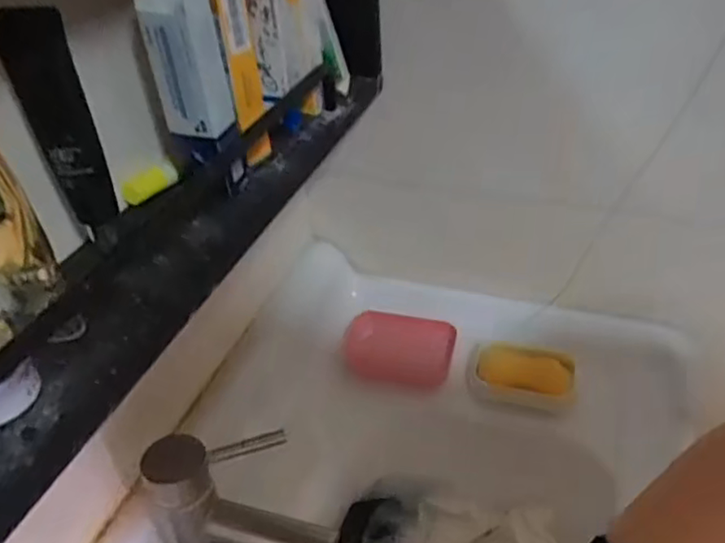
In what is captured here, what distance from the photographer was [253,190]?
0.476 m

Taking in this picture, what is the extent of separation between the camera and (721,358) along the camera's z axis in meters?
0.644

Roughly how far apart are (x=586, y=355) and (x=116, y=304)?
53.2 centimetres

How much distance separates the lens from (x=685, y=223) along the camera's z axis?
689mm

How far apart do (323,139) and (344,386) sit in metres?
0.285

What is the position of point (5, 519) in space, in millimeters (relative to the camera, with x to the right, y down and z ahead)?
(-151, 105, 264)

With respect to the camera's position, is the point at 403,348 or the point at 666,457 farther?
the point at 403,348

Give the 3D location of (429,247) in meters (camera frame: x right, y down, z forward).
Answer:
(0.086, -0.030, 0.774)

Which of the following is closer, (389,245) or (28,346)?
(28,346)

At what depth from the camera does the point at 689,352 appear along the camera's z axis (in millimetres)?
662

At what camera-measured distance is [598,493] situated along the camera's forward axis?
2.006 feet

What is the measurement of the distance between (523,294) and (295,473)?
1.201ft

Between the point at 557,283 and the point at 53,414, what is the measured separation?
61.7cm

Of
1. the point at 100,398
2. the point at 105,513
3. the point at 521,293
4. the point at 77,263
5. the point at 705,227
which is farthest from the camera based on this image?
the point at 521,293

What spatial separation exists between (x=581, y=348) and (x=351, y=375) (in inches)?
10.73

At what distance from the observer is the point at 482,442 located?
2.192 ft

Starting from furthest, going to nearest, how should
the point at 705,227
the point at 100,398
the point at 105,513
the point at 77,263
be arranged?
the point at 705,227
the point at 105,513
the point at 77,263
the point at 100,398

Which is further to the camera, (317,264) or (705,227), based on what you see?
(317,264)

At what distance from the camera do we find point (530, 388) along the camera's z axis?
2.212 ft

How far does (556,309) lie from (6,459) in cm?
62.0

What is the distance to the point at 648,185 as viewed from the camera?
671 millimetres

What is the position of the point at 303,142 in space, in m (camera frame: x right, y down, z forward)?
(-0.051, -0.111, 0.540)

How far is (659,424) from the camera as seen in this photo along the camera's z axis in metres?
0.631
